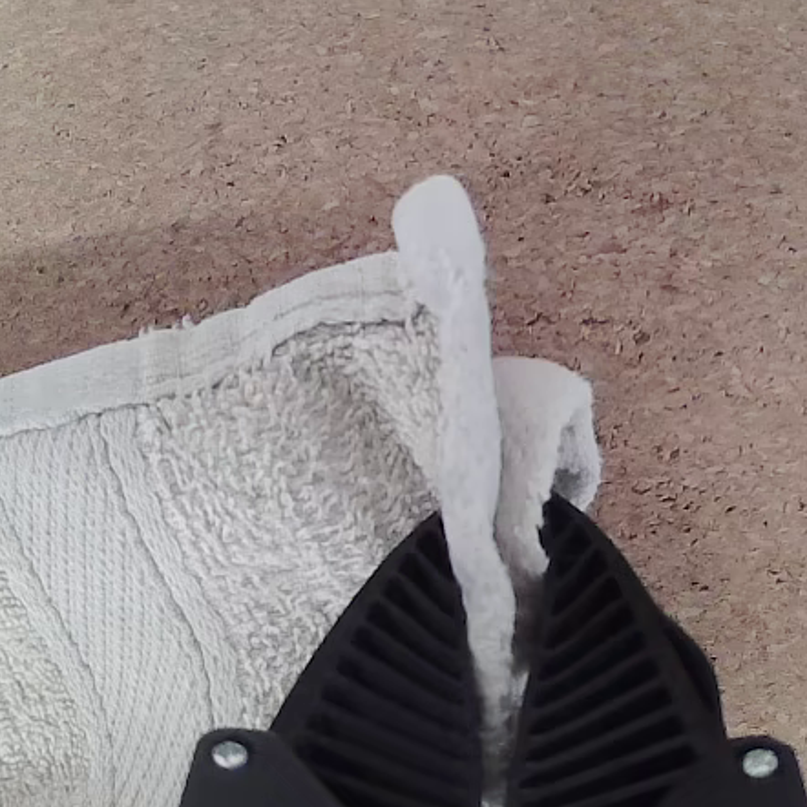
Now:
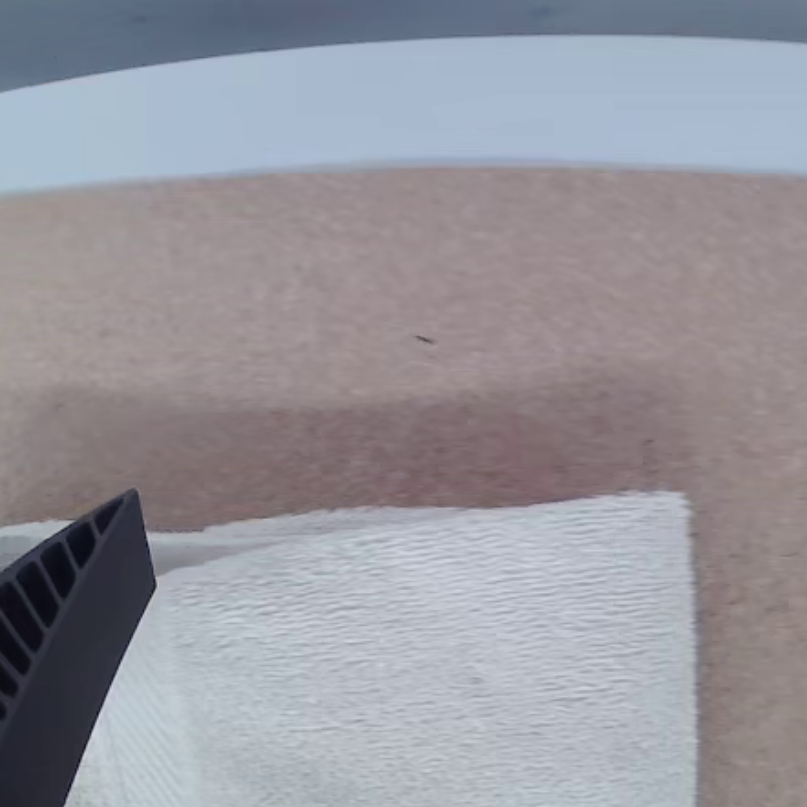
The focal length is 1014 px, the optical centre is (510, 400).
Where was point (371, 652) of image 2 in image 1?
out of view
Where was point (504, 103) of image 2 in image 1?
out of view
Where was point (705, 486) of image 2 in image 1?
[257, 202]
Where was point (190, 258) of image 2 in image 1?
out of view
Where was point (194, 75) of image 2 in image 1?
out of view
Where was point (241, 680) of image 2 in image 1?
out of view
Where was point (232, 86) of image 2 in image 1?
out of view
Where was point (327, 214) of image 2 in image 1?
out of view
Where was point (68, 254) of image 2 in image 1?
out of view
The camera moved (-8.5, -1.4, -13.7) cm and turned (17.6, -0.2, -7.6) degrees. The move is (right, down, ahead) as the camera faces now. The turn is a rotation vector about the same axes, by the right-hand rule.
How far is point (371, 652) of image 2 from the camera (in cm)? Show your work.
In image 1: out of view, so can't triangulate
Depth by eye ≈ 26.6 cm
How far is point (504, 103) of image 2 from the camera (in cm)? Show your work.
In image 1: out of view, so can't triangulate
Depth by eye ≈ 32.8 cm
